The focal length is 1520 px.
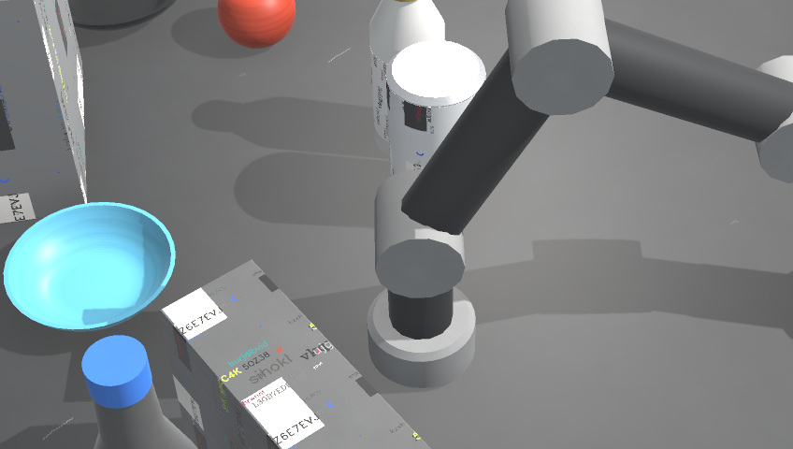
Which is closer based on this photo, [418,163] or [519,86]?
[519,86]

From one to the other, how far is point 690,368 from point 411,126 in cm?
24.0

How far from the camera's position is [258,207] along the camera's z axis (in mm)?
1090

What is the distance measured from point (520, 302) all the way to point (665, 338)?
0.324 feet

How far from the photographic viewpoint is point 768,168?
0.910m

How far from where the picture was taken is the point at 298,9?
1.244 m

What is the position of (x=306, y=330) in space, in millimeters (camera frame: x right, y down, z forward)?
(-49, 57, 821)

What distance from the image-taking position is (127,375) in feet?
2.279

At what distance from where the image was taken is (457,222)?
0.880 meters

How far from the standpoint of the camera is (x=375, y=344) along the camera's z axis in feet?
3.156

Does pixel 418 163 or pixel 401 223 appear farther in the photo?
pixel 418 163

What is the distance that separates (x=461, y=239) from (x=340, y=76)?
321 millimetres

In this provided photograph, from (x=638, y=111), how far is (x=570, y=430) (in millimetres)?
302

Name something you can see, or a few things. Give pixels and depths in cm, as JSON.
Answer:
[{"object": "bowl", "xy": [89, 266], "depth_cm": 104.9}]

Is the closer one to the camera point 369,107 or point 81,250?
point 81,250

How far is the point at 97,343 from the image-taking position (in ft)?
2.323

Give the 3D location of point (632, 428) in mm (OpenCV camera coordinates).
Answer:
(147, 127, 947)

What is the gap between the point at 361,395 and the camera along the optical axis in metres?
0.790
